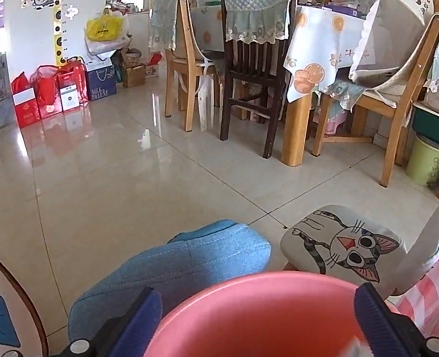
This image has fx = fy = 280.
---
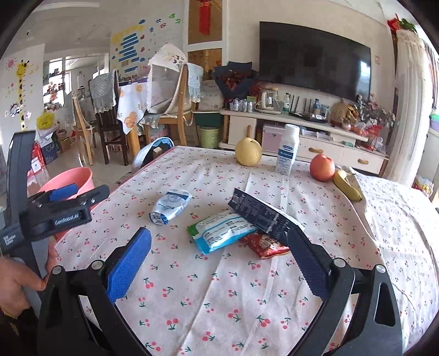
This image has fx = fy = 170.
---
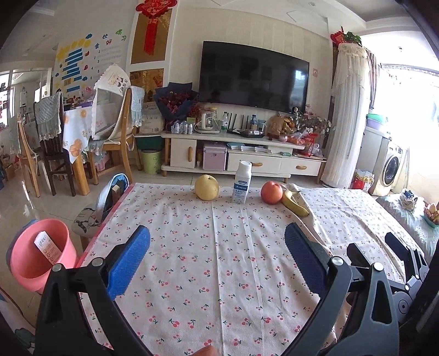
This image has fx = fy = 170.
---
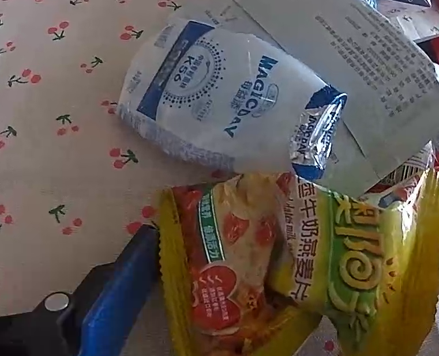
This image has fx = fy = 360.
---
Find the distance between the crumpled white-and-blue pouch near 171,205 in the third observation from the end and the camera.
Roughly 0.300 m.
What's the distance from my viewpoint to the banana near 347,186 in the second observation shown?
Somewhere near 0.347 m.
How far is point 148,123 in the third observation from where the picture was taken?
Somewhere near 1.555 m.
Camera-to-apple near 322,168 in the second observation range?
It's roughly 0.401 m from the lens.
